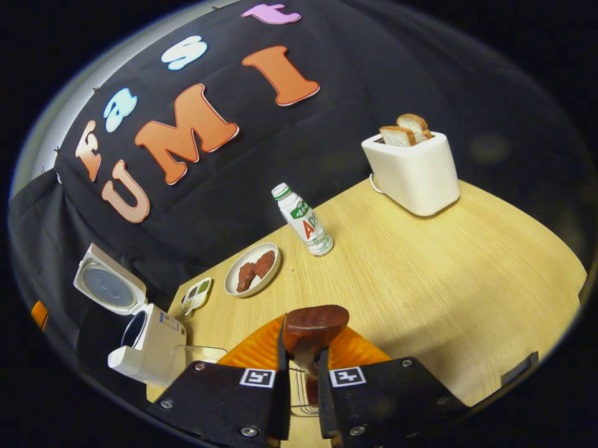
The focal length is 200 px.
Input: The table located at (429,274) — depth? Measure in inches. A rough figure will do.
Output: 10 in
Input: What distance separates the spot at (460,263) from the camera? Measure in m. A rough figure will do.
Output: 0.23 m
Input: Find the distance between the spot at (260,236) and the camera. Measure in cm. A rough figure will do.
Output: 84 cm
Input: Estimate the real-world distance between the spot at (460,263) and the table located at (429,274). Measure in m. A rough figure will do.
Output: 0.06 m
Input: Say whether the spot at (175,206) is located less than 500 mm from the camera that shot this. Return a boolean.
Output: false
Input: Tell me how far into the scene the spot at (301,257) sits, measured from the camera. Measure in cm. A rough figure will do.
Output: 50 cm
